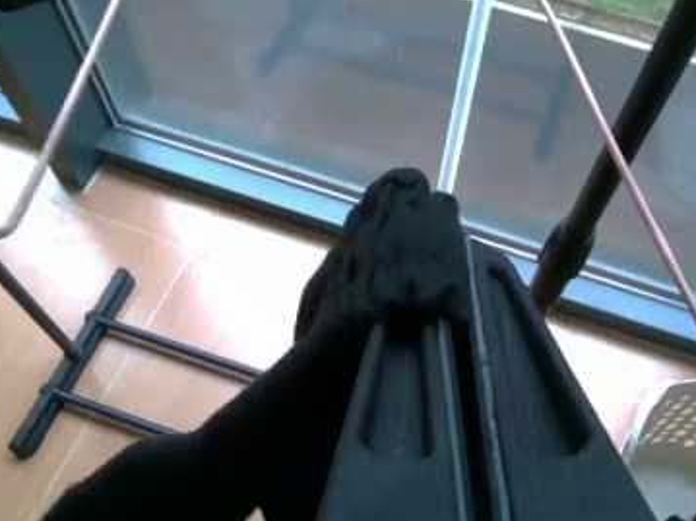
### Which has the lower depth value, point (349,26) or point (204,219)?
point (349,26)

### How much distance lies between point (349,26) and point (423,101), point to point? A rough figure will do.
18 centimeters

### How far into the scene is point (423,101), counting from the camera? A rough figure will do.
113 centimeters

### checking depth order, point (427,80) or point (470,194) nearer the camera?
point (427,80)

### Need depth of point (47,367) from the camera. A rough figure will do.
127 centimeters

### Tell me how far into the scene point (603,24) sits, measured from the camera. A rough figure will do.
87 centimeters

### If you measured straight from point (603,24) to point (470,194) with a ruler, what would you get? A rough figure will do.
48 centimeters

